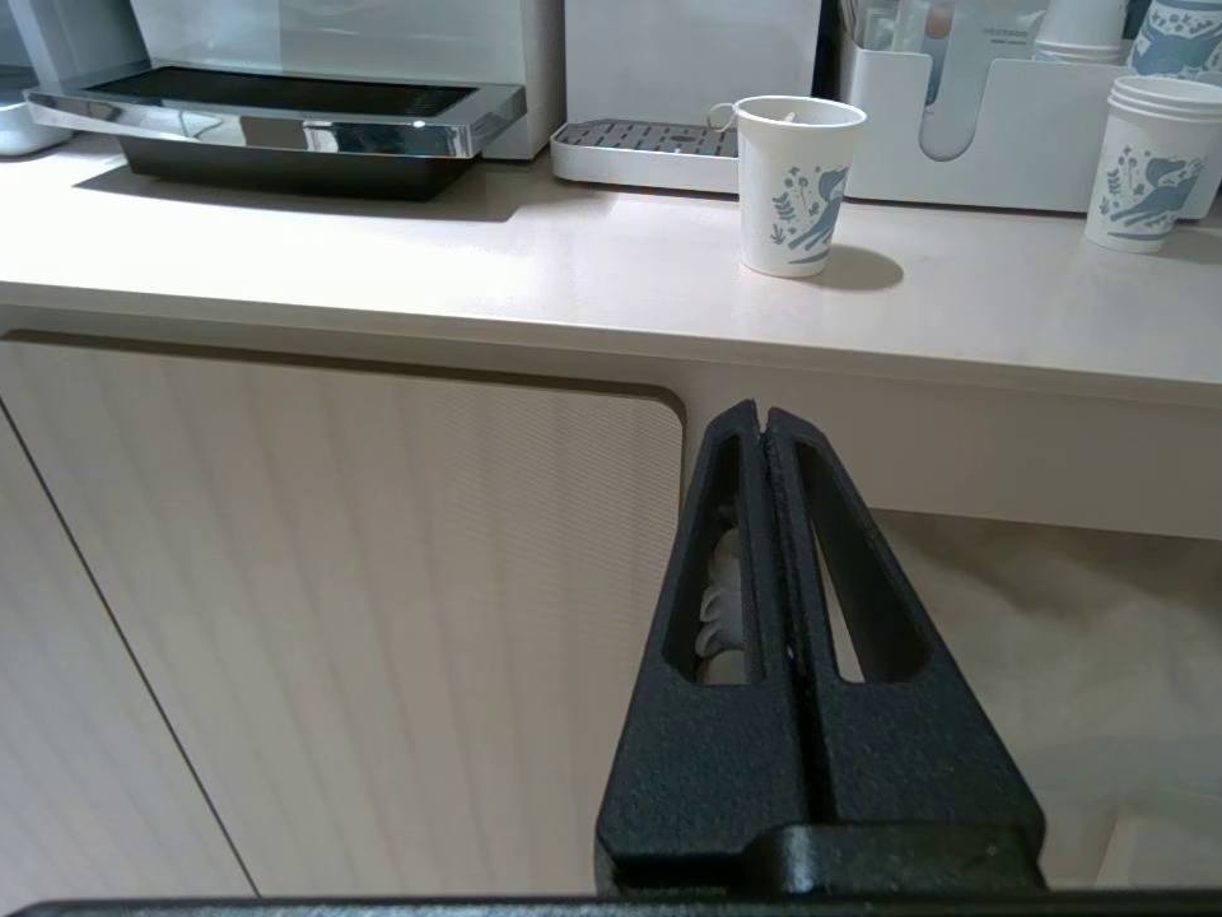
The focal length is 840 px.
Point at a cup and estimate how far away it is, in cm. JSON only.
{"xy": [800, 131], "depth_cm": 44.5}
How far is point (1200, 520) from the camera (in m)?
0.48
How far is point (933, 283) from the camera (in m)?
0.51
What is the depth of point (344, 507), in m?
0.52
